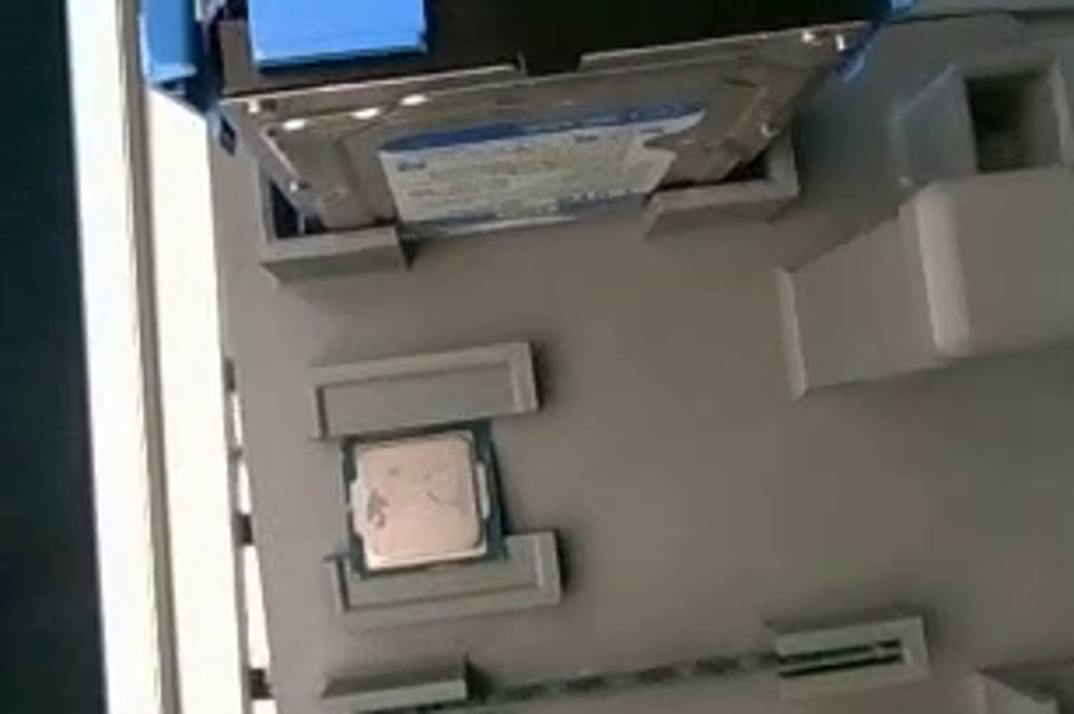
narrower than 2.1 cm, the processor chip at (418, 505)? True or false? False
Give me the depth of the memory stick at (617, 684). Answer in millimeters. 341 mm
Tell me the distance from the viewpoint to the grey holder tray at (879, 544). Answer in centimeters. 35.4 cm
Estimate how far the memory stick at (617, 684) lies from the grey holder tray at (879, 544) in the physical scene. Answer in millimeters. 77 mm
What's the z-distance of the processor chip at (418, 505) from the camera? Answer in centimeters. 34.1 cm
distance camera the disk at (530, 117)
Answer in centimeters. 23.5 cm
